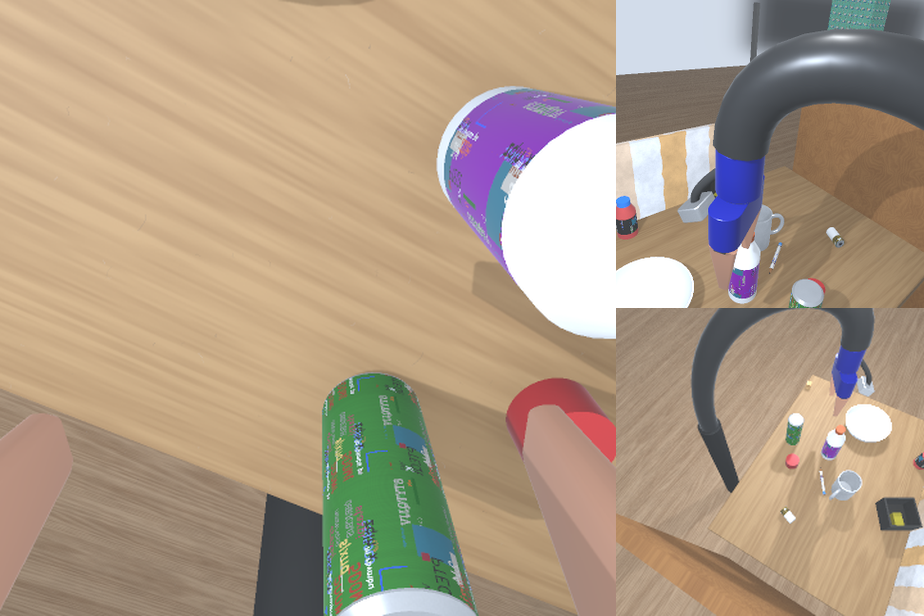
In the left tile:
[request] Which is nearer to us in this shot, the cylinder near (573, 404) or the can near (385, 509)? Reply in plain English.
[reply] Weighing the cylinder near (573, 404) against the can near (385, 509) for camera distance, the nearer is the can.
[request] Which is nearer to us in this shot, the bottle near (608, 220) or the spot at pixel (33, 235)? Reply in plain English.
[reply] Weighing the bottle near (608, 220) against the spot at pixel (33, 235) for camera distance, the nearer is the bottle near (608, 220).
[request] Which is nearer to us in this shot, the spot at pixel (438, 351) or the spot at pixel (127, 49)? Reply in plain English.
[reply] Weighing the spot at pixel (438, 351) against the spot at pixel (127, 49) for camera distance, the nearer is the spot at pixel (127, 49).
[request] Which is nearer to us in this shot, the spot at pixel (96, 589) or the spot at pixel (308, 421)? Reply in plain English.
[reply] Weighing the spot at pixel (96, 589) against the spot at pixel (308, 421) for camera distance, the nearer is the spot at pixel (308, 421).
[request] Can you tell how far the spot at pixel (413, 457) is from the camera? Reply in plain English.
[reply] The spot at pixel (413, 457) is at a depth of 22.9 centimeters.
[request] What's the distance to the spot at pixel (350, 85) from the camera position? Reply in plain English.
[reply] Looking through the camera, the spot at pixel (350, 85) is about 22.8 centimeters away.
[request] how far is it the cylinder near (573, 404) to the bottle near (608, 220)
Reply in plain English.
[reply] The cylinder near (573, 404) and the bottle near (608, 220) are 17.5 centimeters apart.
